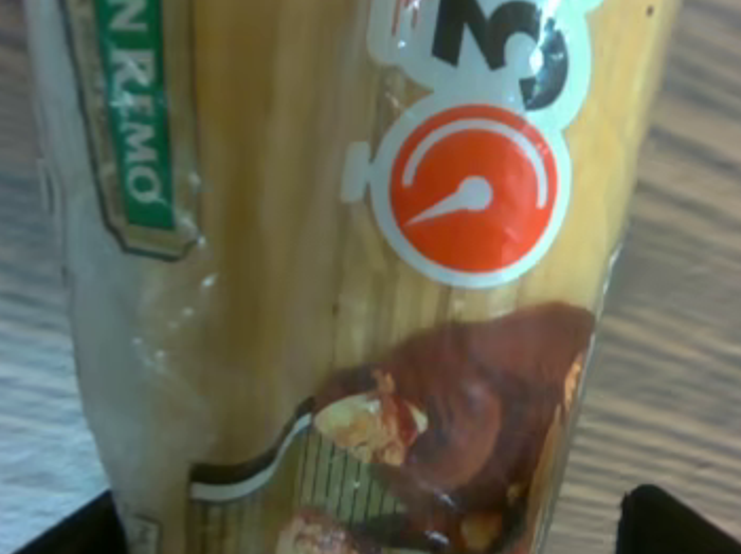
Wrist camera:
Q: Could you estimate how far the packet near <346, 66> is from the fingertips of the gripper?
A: Approximately 0.063 metres.
